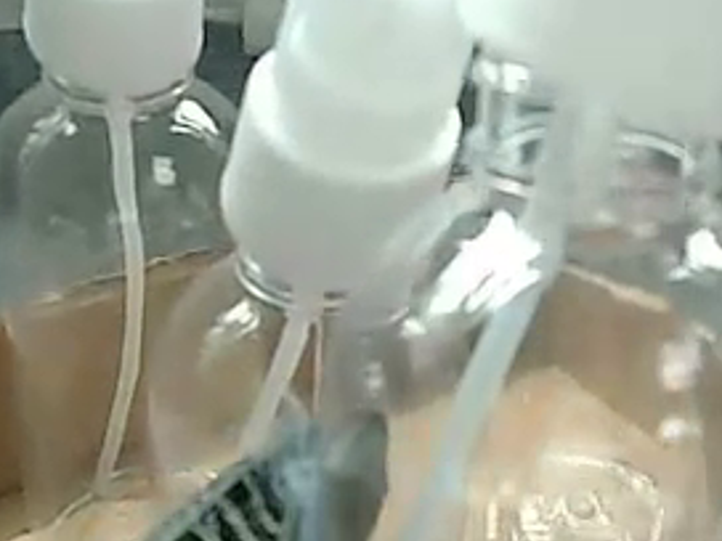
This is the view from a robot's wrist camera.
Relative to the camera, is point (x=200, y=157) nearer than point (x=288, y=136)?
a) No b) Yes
a
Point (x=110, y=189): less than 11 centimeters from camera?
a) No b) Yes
a
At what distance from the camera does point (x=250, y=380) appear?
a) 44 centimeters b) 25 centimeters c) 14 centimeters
c
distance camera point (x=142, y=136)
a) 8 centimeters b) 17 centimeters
b
